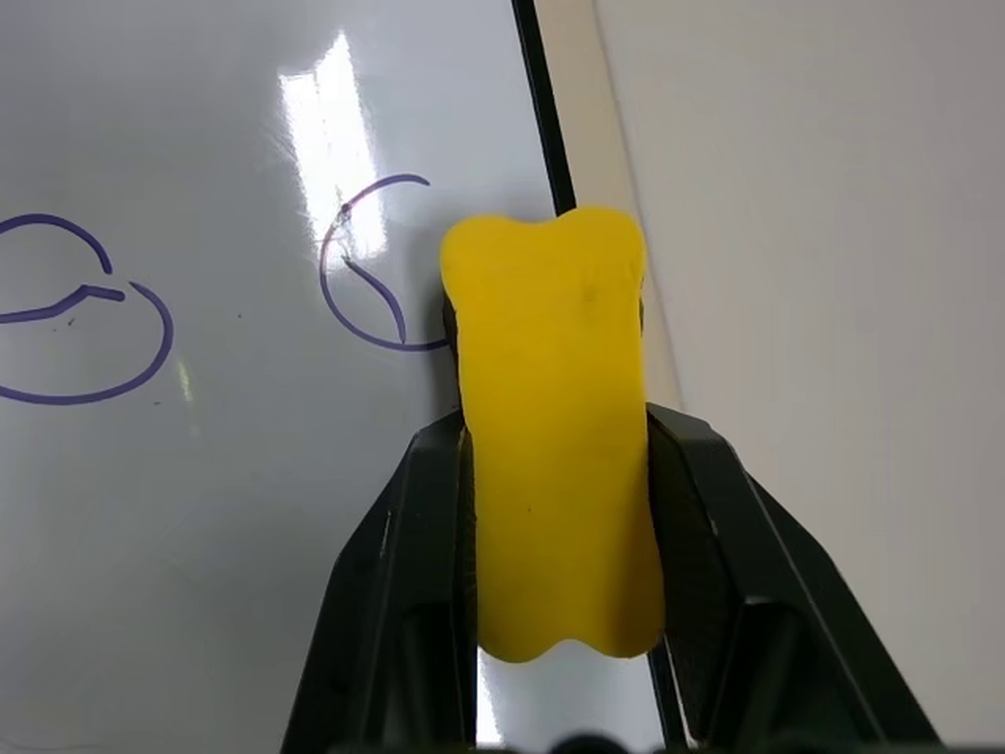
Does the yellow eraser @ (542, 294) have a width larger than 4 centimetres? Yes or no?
No.
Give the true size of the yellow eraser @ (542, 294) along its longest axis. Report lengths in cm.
6.1 centimetres end to end.
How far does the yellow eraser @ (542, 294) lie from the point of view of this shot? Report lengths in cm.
The camera is 9.4 centimetres from the yellow eraser @ (542, 294).
